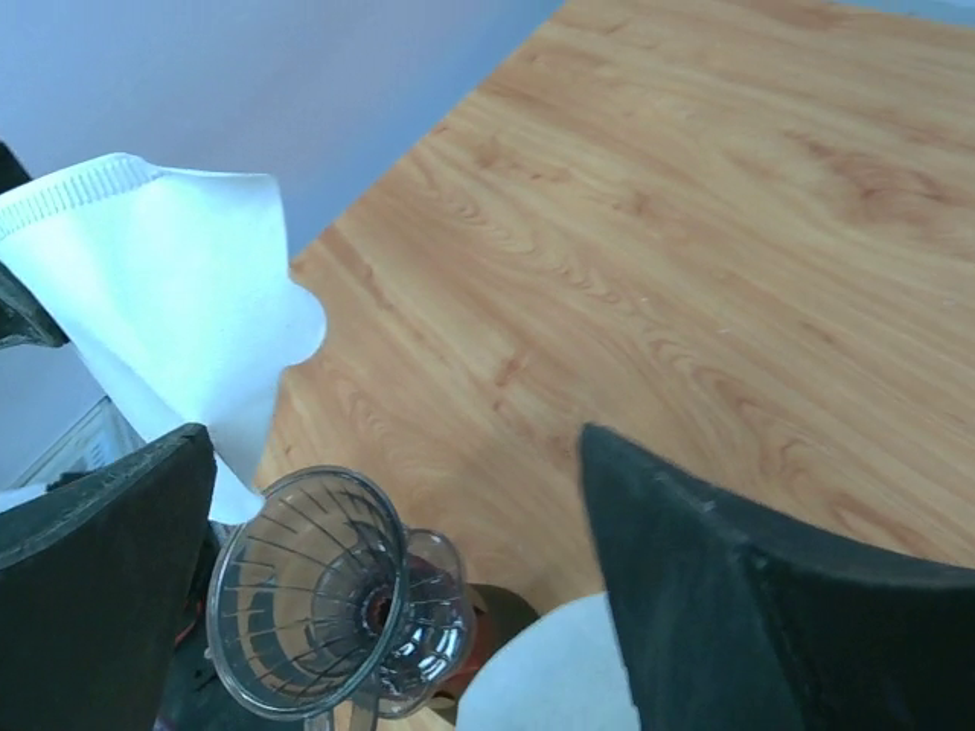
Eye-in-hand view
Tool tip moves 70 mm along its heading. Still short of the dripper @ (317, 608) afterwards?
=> no
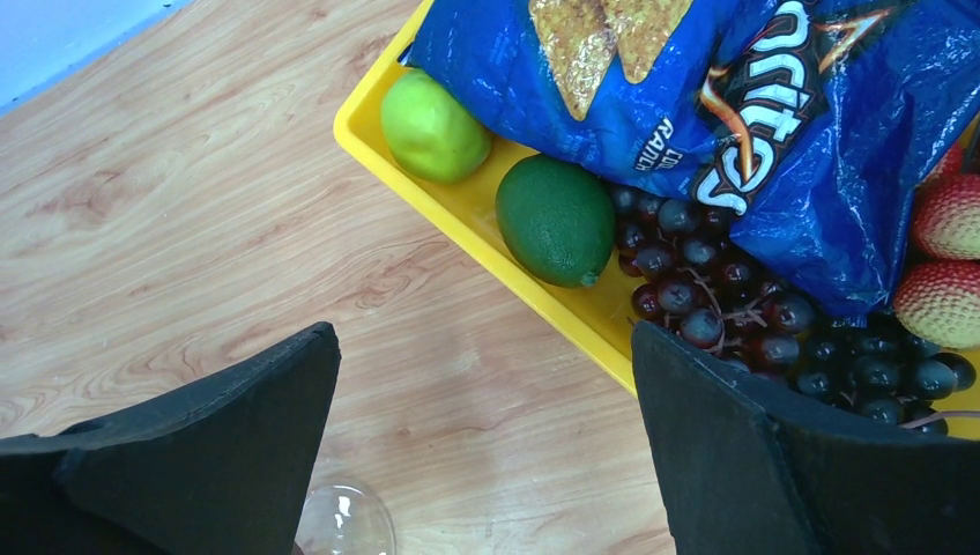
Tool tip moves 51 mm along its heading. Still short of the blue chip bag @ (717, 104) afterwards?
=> yes
